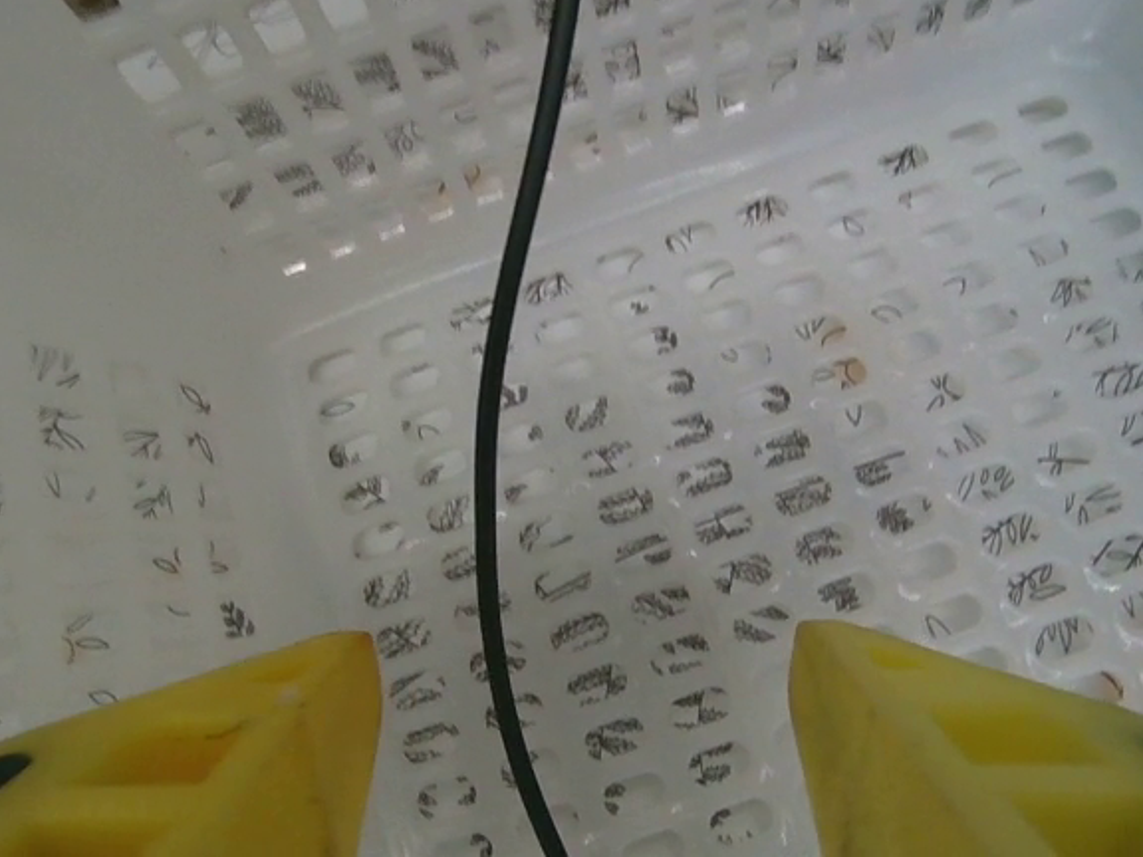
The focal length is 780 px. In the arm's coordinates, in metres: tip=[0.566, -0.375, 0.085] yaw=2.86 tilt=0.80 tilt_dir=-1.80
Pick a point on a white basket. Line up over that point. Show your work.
White basket: at (856, 356)
Where the gripper would land: (598, 662)
Gap right in the image ≈ 0.052 m
Gap up in the image ≈ 0.056 m
Image right, in the arm's axes = (cos(yaw), sin(yaw)) = (cos(2.86), sin(2.86)) = (-0.961, 0.278)
Image up, in the arm's axes = (-sin(yaw), cos(yaw)) = (-0.278, -0.961)
Move = gap right * image right + gap up * image up = 0.052 * (-0.961, 0.278) + 0.056 * (-0.278, -0.961) = (-0.066, -0.039) m
Goal = tip + move = (0.566, -0.375) + (-0.066, -0.039) = (0.500, -0.414) m
Distance to move = sqrt((-0.066)^2 + (-0.039)^2) = 0.077 m
Lined up before moving (within 0.02 m)? 0.077 >= 0.02, so no
